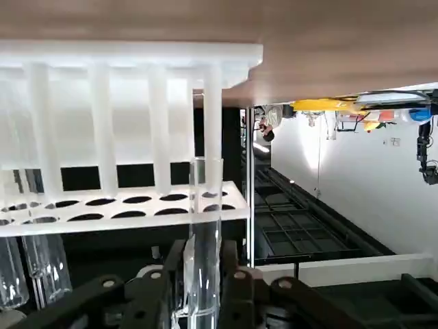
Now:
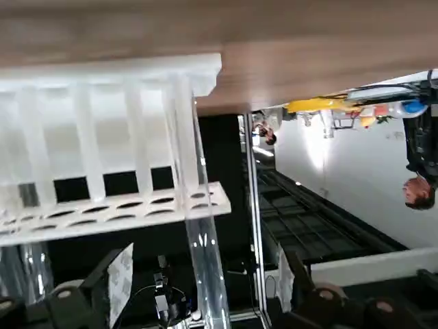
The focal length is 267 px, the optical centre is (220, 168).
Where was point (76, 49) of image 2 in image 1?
[105, 24]
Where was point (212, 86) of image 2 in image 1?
[241, 79]
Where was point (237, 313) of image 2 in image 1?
hidden
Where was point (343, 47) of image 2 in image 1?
[389, 49]
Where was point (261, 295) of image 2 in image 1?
hidden
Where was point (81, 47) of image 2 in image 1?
[110, 23]
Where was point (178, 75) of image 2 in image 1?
[212, 64]
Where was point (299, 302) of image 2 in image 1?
on the gripper
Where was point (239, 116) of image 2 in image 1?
[242, 110]
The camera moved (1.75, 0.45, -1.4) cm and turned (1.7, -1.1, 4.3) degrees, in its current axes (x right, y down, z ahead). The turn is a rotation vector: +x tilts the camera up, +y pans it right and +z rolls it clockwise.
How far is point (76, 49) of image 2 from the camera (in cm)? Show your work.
In image 1: (105, 24)
Lens distortion: small
Corrected for the turn = (105, 24) rotated by (-1.7, 1.1, -4.3) degrees = (103, 44)
Parallax in x = 103 - 76 = 27 px
Pixels from centre = 103 - 220 = -117 px
Depth = (focal length * move right - pixels from centre * move ahead) / parallax = (267 * 1.75 - (-117) * (-1.4)) / 27 = (467.25 - 163.8) / 27 = 303.45 / 27 = 11.2 cm
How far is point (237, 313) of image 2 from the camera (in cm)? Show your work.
In image 1: hidden, so can't triangulate
Depth by eye ~ 149.7 cm
